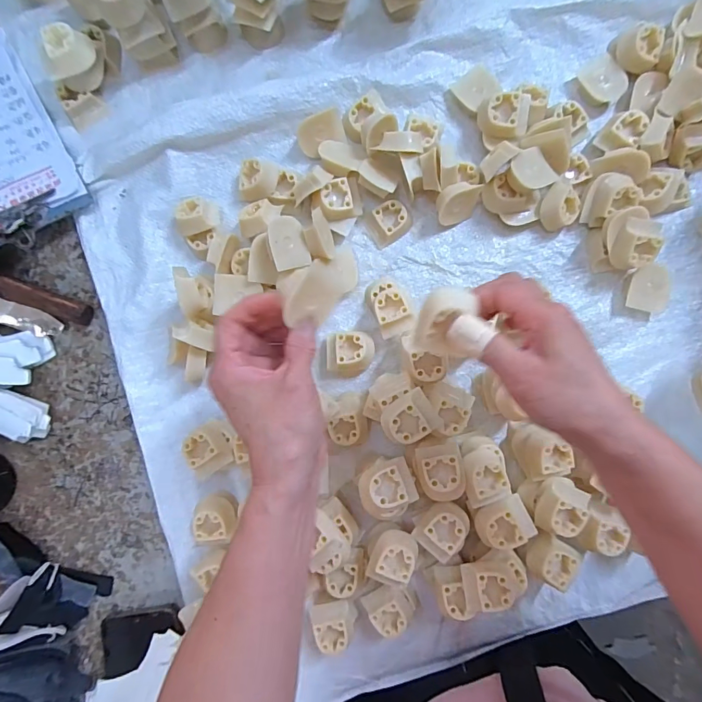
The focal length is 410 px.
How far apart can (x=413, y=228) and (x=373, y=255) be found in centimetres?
4.9

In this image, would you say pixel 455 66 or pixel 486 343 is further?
pixel 455 66

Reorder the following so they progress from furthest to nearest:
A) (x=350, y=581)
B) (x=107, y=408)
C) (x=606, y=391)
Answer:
(x=107, y=408) > (x=350, y=581) > (x=606, y=391)

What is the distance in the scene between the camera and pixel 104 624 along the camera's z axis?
0.417m

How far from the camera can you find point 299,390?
24.6 cm

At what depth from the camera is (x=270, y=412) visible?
244 mm

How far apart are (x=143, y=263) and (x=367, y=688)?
48.3cm

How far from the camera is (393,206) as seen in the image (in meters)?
0.409

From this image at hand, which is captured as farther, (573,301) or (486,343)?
(573,301)

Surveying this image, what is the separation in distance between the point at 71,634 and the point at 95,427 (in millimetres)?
204

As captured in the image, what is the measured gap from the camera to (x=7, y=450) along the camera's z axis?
43.0cm

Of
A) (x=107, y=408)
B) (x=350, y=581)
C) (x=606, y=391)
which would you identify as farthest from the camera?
(x=107, y=408)

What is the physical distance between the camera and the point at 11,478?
16.75 inches

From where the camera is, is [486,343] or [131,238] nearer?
[486,343]

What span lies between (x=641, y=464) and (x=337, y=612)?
1.012 ft

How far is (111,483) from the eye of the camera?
426 mm

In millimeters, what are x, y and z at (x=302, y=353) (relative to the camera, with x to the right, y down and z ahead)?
(-31, 2, 263)

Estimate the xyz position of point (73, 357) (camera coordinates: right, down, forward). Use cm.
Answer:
(-28.9, 0.7, 42.9)

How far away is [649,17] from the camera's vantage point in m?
0.412

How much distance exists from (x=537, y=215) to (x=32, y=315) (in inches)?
20.37

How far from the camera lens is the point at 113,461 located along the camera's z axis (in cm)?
42.7

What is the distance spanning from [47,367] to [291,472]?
34.1 cm

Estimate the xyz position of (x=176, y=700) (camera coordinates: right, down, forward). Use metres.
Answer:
(-0.097, 0.194, 0.229)
